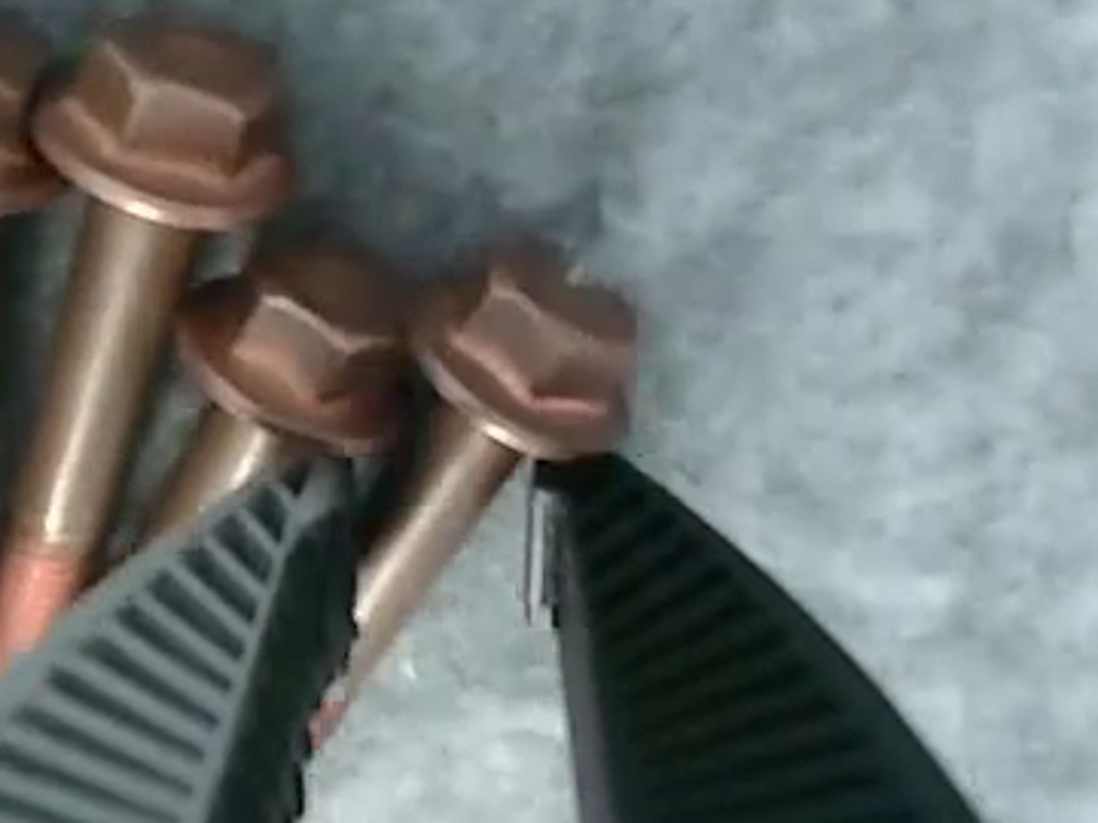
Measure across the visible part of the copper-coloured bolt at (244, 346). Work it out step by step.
Physical size ≈ 1.6 cm
Edges: (218, 282), (289, 457)
Size in pixels = √((289 - 218)² + (457 - 282)²) = 189 px
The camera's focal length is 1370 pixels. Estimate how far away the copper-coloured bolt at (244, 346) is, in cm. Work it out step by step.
Distance from the camera = focal length · physical size / size in pixels = 1370 · 1.6 / 189 = 11.6 cm
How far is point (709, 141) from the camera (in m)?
0.112
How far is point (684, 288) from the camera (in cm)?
11.8
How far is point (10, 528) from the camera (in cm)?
12.6
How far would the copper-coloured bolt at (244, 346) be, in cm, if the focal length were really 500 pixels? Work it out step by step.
Distance from the camera = focal length · physical size / size in pixels = 500 · 1.6 / 189 = 4.2 cm
